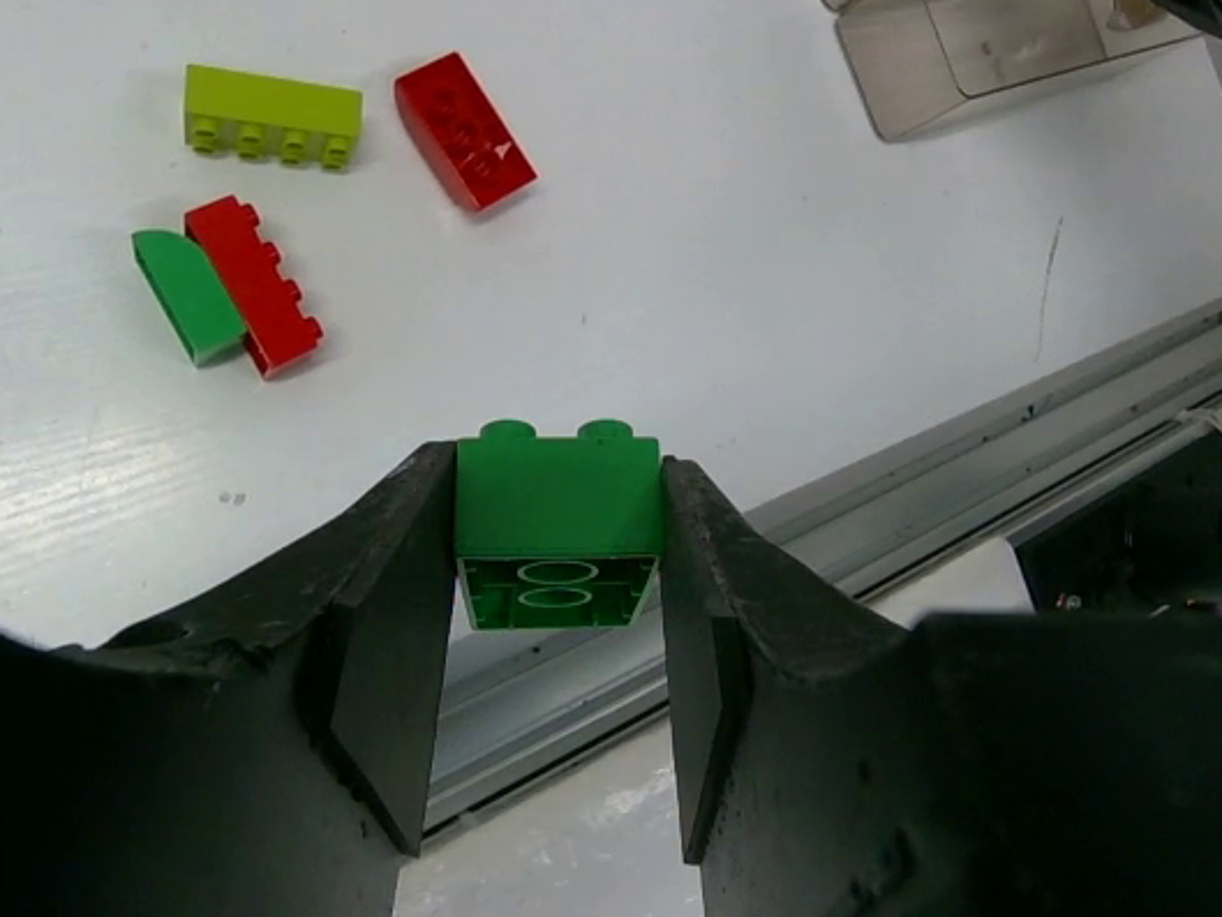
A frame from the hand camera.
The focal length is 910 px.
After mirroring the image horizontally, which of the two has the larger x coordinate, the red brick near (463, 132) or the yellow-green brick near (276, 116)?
the yellow-green brick
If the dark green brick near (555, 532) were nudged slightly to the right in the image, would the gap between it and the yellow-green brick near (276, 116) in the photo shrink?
no
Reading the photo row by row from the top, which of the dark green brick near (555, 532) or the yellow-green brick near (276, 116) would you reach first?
the yellow-green brick
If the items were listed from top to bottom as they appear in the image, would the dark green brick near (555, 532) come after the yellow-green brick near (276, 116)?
yes
